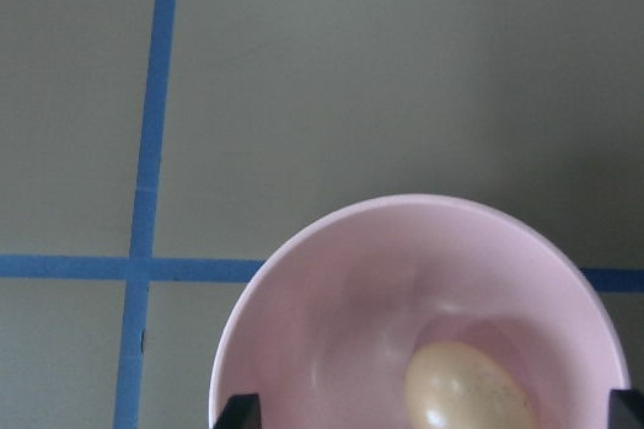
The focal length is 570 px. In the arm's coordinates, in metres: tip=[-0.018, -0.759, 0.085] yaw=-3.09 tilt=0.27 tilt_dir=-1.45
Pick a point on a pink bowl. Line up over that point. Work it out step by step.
Pink bowl: at (397, 273)
Going straight down, the gripper lands at: (422, 378)
Offset right in the image ≈ -0.008 m
Offset up in the image ≈ 0.039 m
Image right, in the arm's axes = (cos(yaw), sin(yaw)) = (cos(-3.09), sin(-3.09)) = (-0.999, -0.052)
Image up, in the arm's axes = (-sin(yaw), cos(yaw)) = (0.052, -0.999)
Move = offset right × image right + offset up × image up = -0.008 × (-0.999, -0.052) + 0.039 × (0.052, -0.999) = (0.010, -0.039) m
Target = tip + move = (-0.018, -0.759) + (0.010, -0.039) = (-0.008, -0.798) m
Length of the move = √(0.010² + (-0.039)²) = 0.040 m
Lined up already (within 0.02 m)? 0.040 ≥ 0.02, so no
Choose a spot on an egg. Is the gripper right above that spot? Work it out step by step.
Egg: at (471, 414)
Going straight down, the gripper lands at: (422, 378)
Offset right in the image ≈ 0.017 m
Offset up in the image ≈ -0.011 m
Image right, in the arm's axes = (cos(yaw), sin(yaw)) = (cos(-3.09), sin(-3.09)) = (-0.999, -0.052)
Image up, in the arm's axes = (-sin(yaw), cos(yaw)) = (0.052, -0.999)
Move = offset right × image right + offset up × image up = 0.017 × (-0.999, -0.052) + (-0.011) × (0.052, -0.999) = (-0.018, 0.010) m
Target = tip + move = (-0.018, -0.759) + (-0.018, 0.010) = (-0.036, -0.749) m
Length of the move = √((-0.018)² + 0.010²) = 0.021 m
Lined up (within 0.02 m)? 0.021 ≥ 0.02, so no
